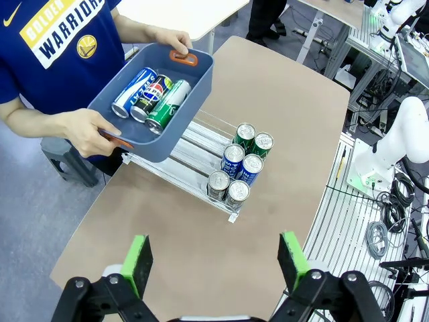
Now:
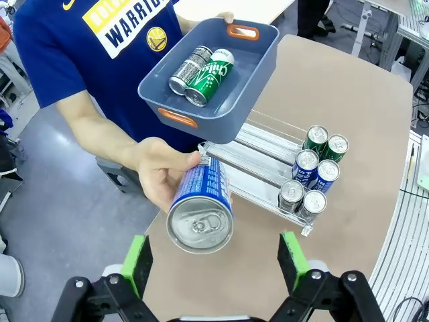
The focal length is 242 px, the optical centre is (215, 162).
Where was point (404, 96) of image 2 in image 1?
[339, 102]
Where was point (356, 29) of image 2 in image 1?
[307, 34]
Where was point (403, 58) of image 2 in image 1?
[349, 66]
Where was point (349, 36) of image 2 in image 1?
[299, 41]
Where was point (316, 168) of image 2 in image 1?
[241, 161]
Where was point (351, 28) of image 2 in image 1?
[302, 33]
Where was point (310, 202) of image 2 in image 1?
[234, 191]
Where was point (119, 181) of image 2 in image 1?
[61, 168]
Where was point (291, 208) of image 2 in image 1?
[219, 196]
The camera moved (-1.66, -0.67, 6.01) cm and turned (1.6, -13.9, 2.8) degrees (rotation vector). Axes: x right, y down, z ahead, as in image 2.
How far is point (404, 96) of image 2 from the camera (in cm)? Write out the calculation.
Match in image 1: (339, 102)
Lens distortion: too large to triangulate
Depth by eye: about 69.9 cm
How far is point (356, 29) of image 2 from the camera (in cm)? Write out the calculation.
Match in image 1: (307, 34)
Lens distortion: too large to triangulate
Depth by eye: about 217.0 cm
